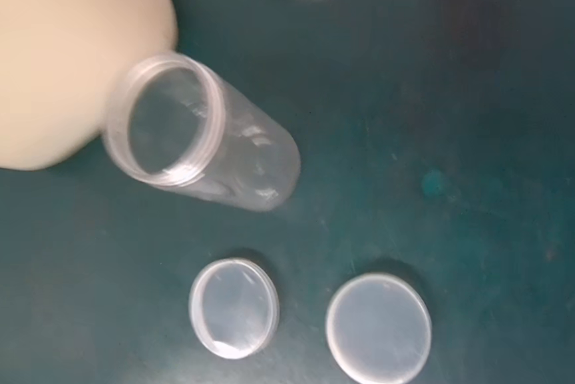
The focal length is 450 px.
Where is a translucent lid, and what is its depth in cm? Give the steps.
Position in the image: (379, 319)
Edges: (326, 331), (430, 331)
Size in pixels = 430 - 326 = 104 px
Physical size: about 5.6 cm
Depth = focal length * physical size / size in pixels = 450 * 5.6 / 104 = 24.2 cm
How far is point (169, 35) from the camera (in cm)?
32.2
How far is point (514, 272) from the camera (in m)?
0.236
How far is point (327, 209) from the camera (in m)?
0.276
